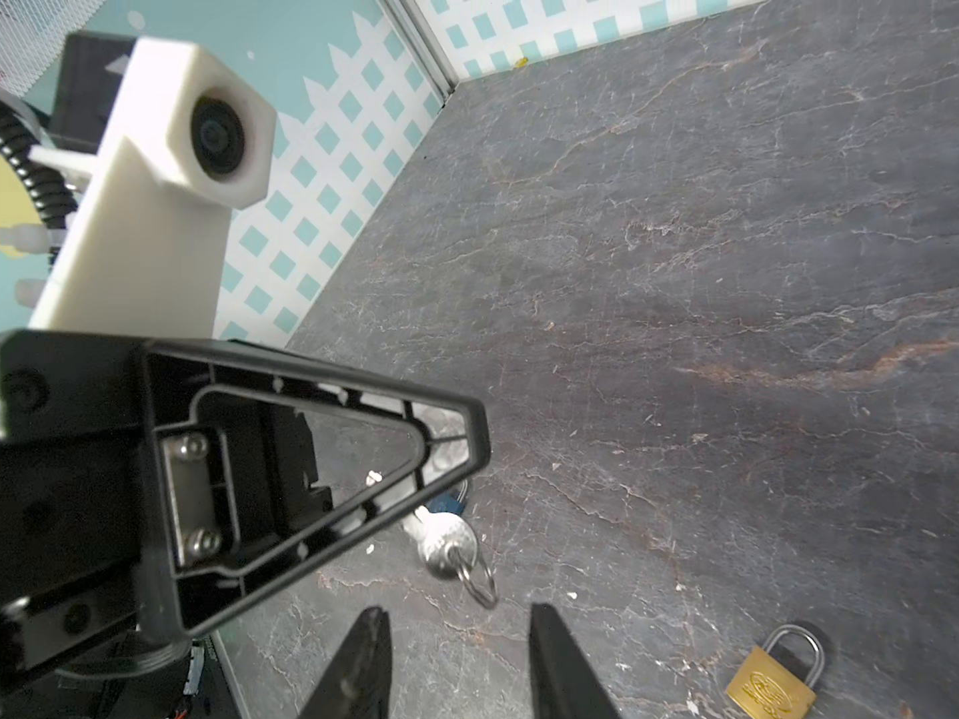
In your own frame, how far and which ways do you need to move to touch the brass padlock? Roughly is fine. right 131 millimeters, then down 106 millimeters, then forward 51 millimeters
